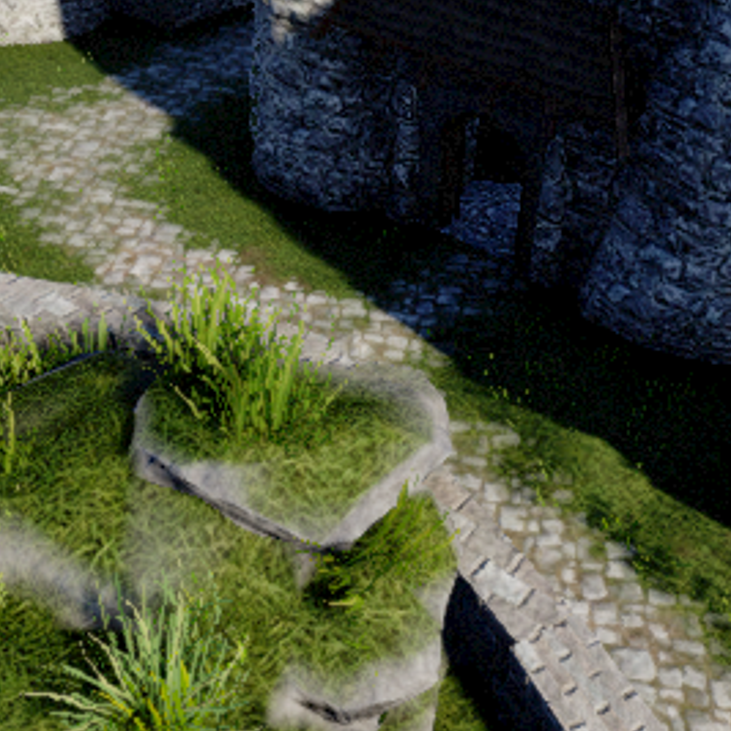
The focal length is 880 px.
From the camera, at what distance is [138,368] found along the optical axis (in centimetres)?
641

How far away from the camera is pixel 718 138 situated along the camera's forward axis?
11.7m

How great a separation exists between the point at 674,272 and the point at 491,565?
9007mm

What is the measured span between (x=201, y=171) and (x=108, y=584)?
592 inches

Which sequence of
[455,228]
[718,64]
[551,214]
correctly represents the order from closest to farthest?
[718,64] < [551,214] < [455,228]

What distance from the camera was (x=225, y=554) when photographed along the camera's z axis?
527 centimetres

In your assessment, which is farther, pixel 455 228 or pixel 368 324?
pixel 455 228

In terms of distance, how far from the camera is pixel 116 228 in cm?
1745

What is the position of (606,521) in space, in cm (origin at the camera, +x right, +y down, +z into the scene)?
(328, 205, 1154)

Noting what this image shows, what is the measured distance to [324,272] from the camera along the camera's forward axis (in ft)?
53.7

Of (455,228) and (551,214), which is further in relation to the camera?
(455,228)

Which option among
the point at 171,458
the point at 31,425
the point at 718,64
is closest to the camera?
the point at 171,458

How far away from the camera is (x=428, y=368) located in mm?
14425

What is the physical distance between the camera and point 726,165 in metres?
11.9

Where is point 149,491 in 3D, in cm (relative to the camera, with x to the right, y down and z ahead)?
(-122, 71, 544)

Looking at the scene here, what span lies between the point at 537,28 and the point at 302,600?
1077 cm

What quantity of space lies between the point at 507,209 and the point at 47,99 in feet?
37.2

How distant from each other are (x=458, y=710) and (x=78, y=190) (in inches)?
609

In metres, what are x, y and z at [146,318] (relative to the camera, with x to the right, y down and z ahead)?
(-1.76, -0.42, 7.62)

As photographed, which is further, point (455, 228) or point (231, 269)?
point (455, 228)

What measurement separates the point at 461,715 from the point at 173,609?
2004 mm

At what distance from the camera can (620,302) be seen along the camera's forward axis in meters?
14.1

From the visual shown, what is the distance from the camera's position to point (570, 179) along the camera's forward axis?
14744 millimetres
